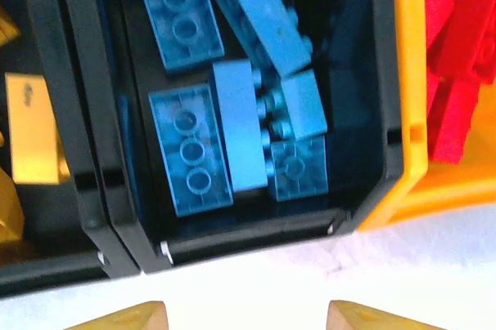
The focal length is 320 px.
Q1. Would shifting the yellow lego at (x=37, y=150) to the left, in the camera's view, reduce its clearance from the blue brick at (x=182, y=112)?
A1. no

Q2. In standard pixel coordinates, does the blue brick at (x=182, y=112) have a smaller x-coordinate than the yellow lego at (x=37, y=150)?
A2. no

